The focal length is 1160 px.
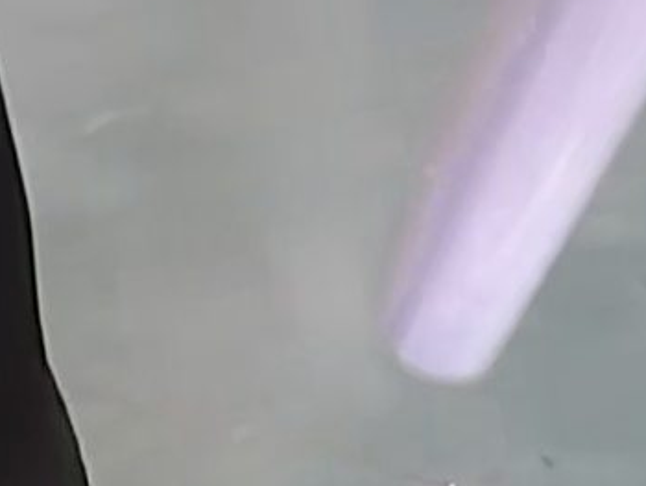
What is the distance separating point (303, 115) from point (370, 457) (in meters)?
0.63

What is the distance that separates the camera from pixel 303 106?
5.956 ft

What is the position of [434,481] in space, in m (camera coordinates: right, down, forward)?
(0.130, 0.276, 1.331)

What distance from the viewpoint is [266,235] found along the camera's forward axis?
5.400ft

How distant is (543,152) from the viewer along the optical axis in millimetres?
785

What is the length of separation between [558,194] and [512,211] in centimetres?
3.5

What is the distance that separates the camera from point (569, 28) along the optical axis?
28.63 inches

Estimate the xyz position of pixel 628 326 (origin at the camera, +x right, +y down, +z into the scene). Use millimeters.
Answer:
(425, 115, 1580)

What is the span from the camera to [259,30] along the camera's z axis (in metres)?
1.89

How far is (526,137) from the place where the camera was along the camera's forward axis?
781 millimetres

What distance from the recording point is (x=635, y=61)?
2.378 feet

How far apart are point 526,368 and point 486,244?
0.77 meters

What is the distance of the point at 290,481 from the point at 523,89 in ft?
2.43

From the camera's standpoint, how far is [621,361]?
1558mm

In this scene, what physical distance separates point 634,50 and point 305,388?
83.0cm

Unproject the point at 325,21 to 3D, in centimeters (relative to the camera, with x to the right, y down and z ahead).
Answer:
(0.7, -35.6, 189.2)

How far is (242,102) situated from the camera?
182.5cm

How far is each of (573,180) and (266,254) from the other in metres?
0.87
